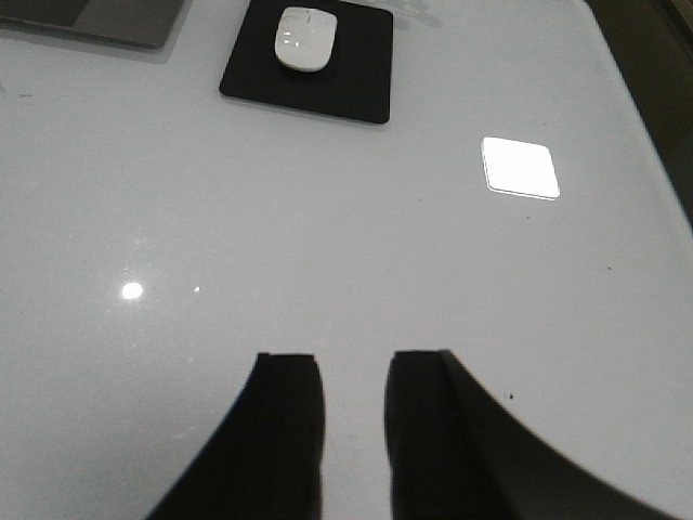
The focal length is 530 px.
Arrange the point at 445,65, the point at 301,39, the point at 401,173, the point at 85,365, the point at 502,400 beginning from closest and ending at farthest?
the point at 85,365
the point at 502,400
the point at 401,173
the point at 301,39
the point at 445,65

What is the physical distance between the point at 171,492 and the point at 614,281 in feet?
1.468

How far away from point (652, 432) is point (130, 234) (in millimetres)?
393

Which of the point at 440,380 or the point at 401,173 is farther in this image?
the point at 401,173

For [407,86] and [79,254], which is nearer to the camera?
[79,254]

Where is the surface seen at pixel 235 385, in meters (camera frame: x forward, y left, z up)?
(0.339, 0.068, -0.087)

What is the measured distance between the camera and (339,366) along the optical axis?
358 millimetres

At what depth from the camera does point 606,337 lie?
1.341 ft

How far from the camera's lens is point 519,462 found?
0.075 m

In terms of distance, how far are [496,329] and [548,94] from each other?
32.2 centimetres

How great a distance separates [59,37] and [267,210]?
0.928ft

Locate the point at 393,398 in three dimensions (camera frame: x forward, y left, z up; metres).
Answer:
(0.101, -0.010, -0.029)

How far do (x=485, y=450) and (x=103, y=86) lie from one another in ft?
1.637

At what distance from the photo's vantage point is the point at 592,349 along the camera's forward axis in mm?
400

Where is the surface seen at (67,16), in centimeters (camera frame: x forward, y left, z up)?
(51.7, 26.5, 22.2)

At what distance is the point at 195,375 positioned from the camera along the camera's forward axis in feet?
1.111

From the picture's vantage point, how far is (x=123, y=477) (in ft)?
0.978

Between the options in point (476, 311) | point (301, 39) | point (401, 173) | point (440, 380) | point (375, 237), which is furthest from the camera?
point (301, 39)

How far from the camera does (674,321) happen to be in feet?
1.408

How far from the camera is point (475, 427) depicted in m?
0.084

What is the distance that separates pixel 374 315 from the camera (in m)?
0.386

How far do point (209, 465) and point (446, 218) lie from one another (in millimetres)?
397
